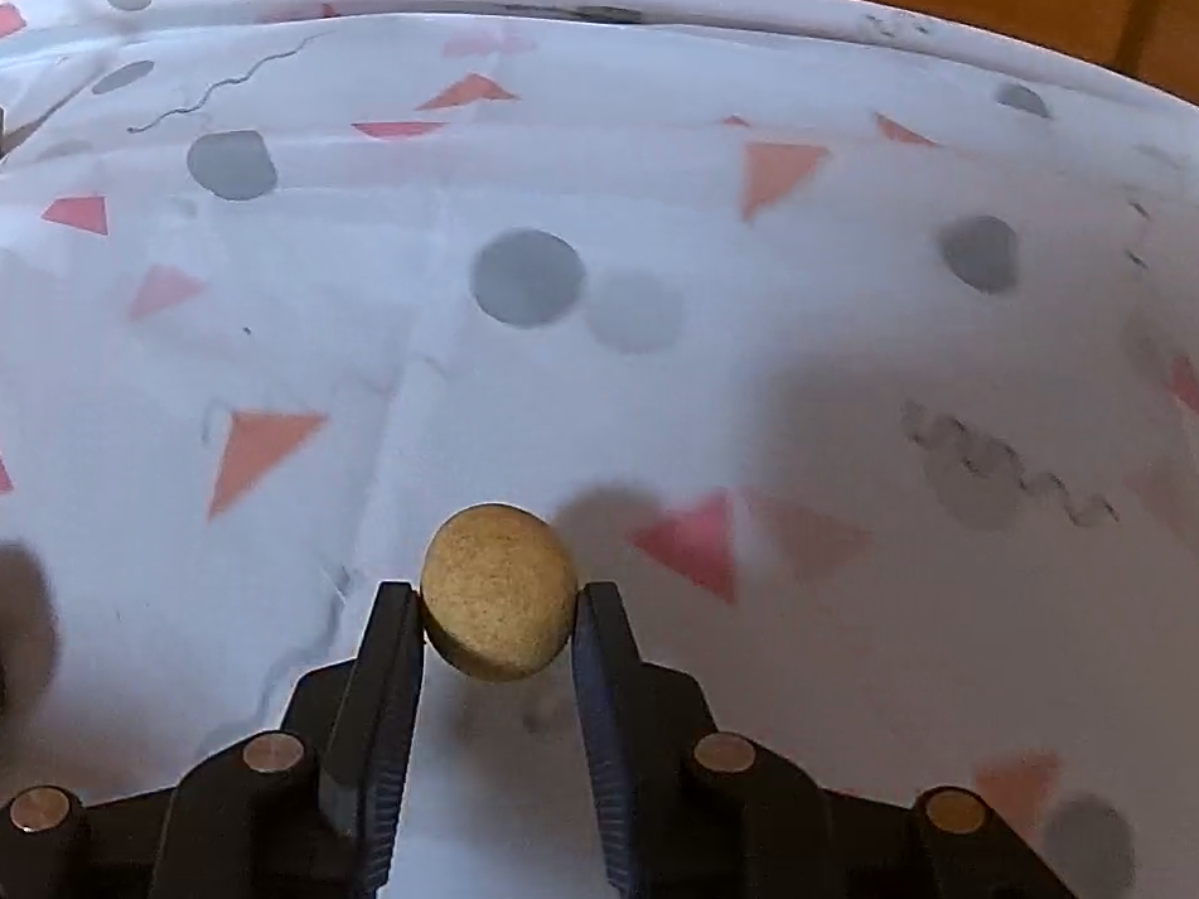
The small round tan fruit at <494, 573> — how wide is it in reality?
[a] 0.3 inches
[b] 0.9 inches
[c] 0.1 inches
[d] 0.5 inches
[b]
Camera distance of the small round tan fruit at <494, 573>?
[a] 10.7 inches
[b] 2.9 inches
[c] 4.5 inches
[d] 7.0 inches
[c]
